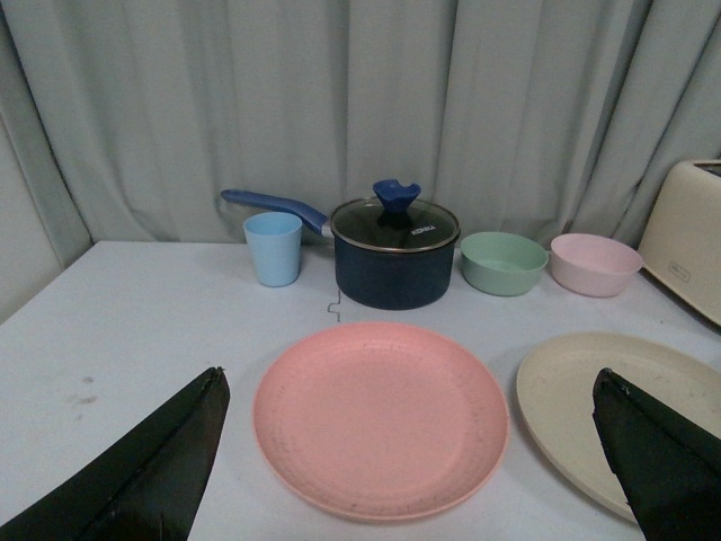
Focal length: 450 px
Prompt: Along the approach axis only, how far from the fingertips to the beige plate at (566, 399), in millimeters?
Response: 241mm

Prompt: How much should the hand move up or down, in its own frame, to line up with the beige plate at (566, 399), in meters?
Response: 0.253m down

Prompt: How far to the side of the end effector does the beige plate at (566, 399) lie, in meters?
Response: 0.193m to the right

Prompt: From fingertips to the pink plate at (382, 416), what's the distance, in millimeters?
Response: 345mm

